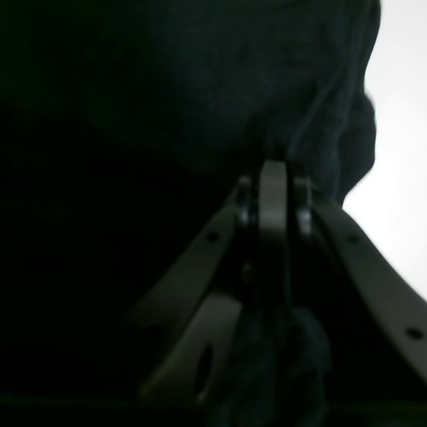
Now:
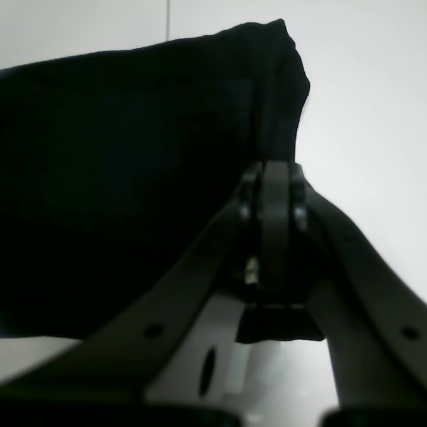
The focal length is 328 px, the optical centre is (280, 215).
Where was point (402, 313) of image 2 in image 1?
on the gripper
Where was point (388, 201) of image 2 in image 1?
[405, 120]
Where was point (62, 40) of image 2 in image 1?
out of view
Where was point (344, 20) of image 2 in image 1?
out of view
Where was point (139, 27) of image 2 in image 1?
out of view
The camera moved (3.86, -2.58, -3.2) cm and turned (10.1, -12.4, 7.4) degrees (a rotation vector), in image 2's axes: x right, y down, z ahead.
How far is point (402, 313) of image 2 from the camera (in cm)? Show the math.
Match in image 1: it moves with the camera, so can't triangulate
Estimated depth ≈ 6.1 cm
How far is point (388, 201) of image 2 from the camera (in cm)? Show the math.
Match in image 1: (405, 120)
Lens distortion: small
With the camera's turn undone = (405, 120) rotated by (-10.1, 12.4, -7.4) degrees = (476, 153)
Shift in x = 476 − 388 = 88 px
Pixels from centre = 476 − 280 = 196 px
Depth = (focal length × move right − pixels from centre × move ahead) / shift = (328 × 3.86 − 196 × (-3.2)) / 88 = (1266.08 − (-627.2)) / 88 = 1893.28 / 88 = 21.5 cm
